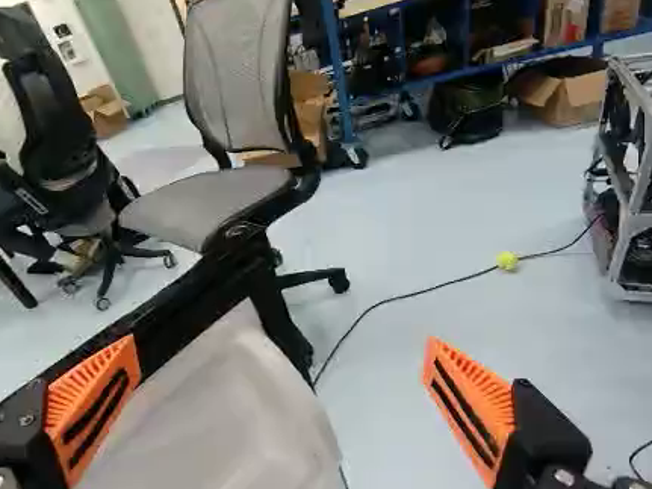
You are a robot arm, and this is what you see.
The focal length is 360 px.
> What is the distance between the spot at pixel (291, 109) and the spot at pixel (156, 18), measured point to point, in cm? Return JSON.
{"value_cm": 686}
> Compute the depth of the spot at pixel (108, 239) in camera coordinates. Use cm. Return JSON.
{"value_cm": 185}
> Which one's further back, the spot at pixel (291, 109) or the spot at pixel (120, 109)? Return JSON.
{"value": "spot at pixel (120, 109)"}
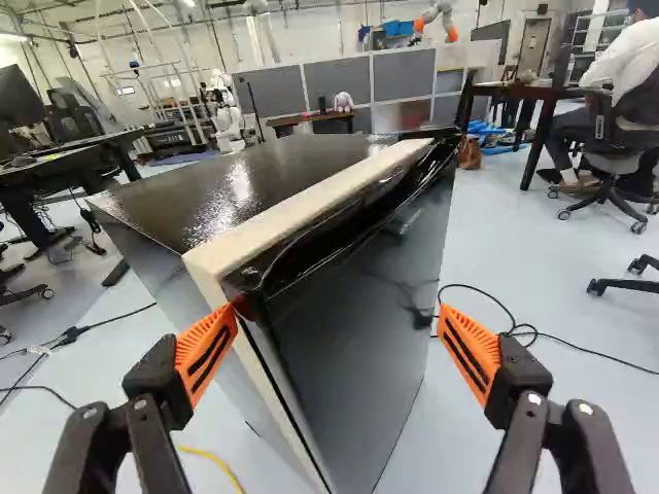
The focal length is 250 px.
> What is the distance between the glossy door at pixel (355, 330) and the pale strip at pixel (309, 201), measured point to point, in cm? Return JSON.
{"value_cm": 15}
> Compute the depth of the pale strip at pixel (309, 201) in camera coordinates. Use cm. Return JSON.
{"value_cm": 24}
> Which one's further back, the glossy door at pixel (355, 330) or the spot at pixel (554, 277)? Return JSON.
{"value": "spot at pixel (554, 277)"}
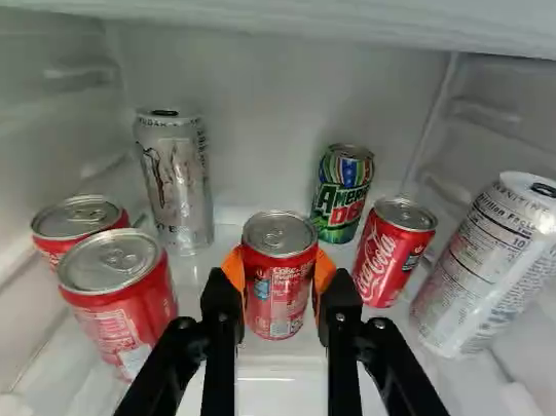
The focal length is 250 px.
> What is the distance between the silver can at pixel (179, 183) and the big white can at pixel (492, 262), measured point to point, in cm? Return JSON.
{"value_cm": 26}
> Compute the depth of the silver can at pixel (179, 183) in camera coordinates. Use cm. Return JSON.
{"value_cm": 24}
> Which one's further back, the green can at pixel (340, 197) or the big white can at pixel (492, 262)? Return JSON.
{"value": "green can"}
